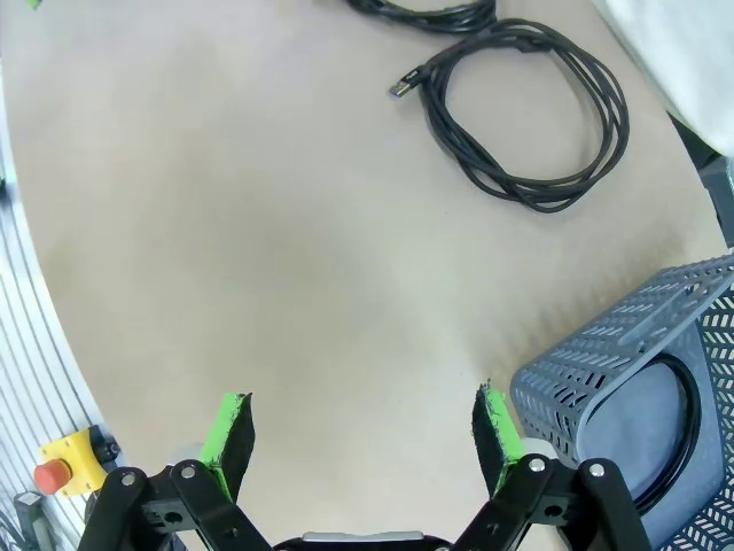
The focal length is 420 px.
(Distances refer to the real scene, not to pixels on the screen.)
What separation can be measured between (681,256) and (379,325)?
29.2cm

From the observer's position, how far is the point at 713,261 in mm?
234

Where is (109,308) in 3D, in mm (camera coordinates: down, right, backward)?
(19, -209, -293)

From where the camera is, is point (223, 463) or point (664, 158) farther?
point (664, 158)

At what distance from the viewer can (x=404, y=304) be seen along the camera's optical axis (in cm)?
29.9

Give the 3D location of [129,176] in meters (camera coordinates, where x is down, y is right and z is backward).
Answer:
(-0.089, -0.196, -0.296)

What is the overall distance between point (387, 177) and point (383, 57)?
10.5cm

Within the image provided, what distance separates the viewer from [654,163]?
31.0 cm

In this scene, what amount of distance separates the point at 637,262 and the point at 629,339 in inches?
5.00

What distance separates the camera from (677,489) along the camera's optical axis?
0.298 meters

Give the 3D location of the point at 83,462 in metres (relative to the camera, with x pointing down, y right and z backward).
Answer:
(0.208, -0.331, -0.373)

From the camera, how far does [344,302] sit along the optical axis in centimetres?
29.8

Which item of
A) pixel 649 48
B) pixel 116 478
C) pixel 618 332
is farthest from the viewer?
pixel 649 48

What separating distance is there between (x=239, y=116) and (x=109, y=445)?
1.326ft

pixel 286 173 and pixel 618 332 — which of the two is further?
pixel 286 173

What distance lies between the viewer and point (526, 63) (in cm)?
30.8

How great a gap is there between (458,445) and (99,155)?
38.3 centimetres

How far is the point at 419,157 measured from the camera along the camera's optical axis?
0.993 feet

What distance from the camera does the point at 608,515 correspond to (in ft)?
0.227

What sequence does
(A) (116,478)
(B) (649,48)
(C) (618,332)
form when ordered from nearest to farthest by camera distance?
(A) (116,478) → (C) (618,332) → (B) (649,48)

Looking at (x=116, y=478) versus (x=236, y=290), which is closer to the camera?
(x=116, y=478)

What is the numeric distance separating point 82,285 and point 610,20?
1.834 ft

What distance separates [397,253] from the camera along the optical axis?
30.0 centimetres
